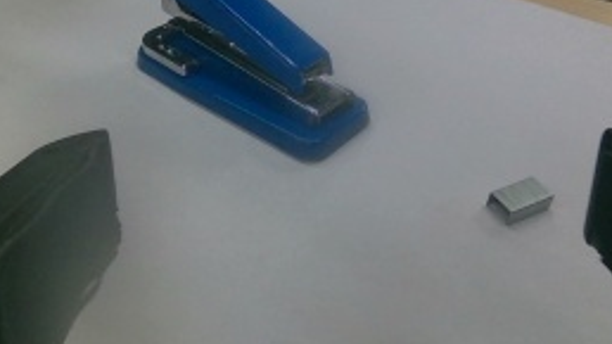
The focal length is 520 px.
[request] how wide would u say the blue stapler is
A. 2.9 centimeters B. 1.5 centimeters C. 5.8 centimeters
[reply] C
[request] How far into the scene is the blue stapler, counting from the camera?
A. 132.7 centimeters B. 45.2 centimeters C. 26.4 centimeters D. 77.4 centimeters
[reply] C
